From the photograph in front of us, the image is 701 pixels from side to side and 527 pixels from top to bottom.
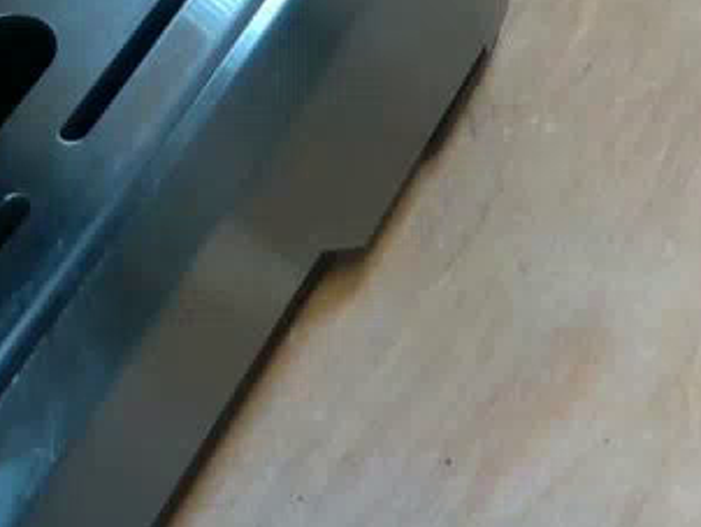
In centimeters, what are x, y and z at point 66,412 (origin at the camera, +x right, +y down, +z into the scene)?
(-4.2, 2.2, 21.0)

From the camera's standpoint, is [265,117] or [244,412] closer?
[265,117]

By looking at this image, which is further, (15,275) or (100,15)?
(100,15)

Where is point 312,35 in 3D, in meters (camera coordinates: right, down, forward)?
(-0.006, -0.039, 0.248)

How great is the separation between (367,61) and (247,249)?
4.5cm

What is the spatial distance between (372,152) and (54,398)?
82 millimetres

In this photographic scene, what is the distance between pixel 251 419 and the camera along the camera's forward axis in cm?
26.5

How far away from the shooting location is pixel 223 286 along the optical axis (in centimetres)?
23.2

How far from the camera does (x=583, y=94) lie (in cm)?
30.4

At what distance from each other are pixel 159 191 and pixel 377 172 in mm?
52

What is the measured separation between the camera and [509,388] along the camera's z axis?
26.2 cm

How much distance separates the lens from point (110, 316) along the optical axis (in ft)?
0.71

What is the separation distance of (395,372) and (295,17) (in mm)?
68

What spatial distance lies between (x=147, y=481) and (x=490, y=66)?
13.4 centimetres

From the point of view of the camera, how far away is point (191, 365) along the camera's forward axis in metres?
0.23

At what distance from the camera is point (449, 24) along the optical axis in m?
0.28

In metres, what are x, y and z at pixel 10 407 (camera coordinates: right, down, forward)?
(-0.049, 0.021, 0.207)

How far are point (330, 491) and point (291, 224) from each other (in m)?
0.05

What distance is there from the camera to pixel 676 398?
256mm

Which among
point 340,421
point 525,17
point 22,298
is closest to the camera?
point 22,298

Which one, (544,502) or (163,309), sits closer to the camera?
(163,309)

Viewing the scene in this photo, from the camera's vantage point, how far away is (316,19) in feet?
0.82

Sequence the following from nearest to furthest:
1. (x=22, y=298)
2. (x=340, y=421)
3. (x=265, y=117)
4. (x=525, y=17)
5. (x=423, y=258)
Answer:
(x=22, y=298)
(x=265, y=117)
(x=340, y=421)
(x=423, y=258)
(x=525, y=17)
